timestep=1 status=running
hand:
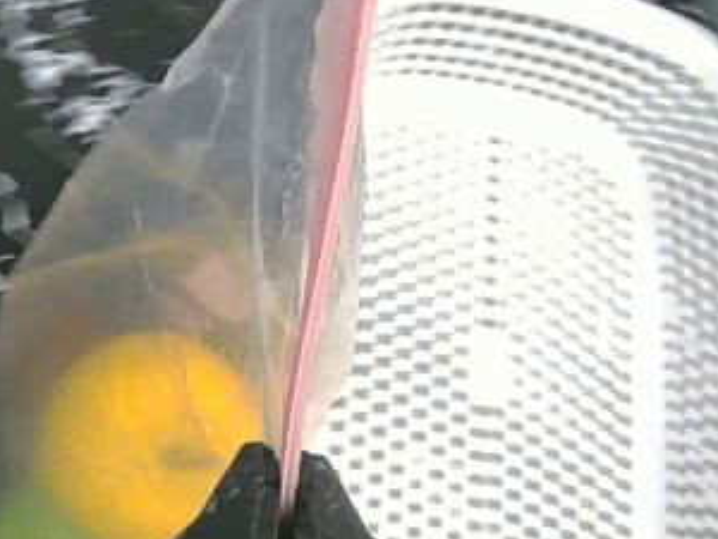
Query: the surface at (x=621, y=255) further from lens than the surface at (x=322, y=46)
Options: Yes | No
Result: Yes
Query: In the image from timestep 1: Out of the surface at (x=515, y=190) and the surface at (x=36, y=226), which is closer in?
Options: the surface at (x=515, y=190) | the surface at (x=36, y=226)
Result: the surface at (x=36, y=226)
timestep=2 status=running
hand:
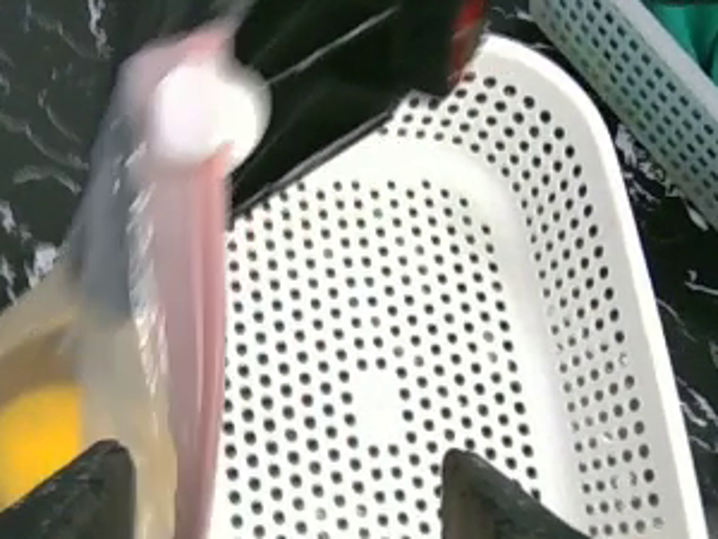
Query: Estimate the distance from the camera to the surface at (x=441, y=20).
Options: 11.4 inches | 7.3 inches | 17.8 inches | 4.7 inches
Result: 7.3 inches
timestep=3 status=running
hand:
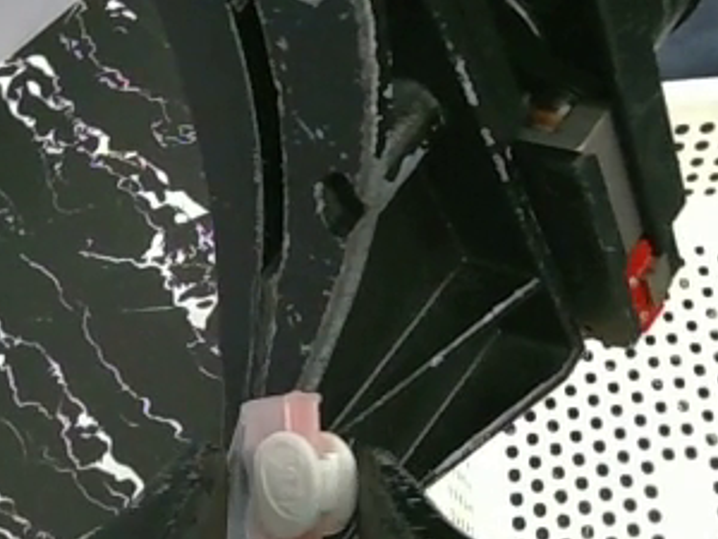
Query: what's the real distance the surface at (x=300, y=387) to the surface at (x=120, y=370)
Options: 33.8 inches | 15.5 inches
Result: 15.5 inches
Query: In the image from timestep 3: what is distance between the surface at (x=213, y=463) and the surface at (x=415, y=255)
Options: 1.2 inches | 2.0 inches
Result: 2.0 inches
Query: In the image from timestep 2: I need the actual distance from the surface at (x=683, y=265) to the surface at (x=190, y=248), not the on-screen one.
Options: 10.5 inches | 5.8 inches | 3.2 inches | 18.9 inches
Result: 18.9 inches
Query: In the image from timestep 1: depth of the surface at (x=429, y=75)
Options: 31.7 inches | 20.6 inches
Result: 20.6 inches
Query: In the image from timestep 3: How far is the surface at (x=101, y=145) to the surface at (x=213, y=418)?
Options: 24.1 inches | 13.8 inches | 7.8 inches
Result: 7.8 inches
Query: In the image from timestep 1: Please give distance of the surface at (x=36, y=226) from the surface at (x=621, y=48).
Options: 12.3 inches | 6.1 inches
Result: 12.3 inches
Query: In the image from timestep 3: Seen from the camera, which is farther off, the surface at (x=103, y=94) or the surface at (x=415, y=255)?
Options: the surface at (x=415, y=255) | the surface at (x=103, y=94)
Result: the surface at (x=103, y=94)
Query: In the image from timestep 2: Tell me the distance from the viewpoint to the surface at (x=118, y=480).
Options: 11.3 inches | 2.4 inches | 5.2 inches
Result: 5.2 inches
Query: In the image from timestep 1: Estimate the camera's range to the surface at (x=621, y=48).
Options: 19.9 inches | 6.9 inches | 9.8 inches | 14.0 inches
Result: 19.9 inches
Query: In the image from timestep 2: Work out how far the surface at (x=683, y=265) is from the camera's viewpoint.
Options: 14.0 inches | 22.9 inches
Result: 22.9 inches
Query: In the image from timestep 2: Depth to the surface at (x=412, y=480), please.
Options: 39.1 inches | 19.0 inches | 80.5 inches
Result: 19.0 inches
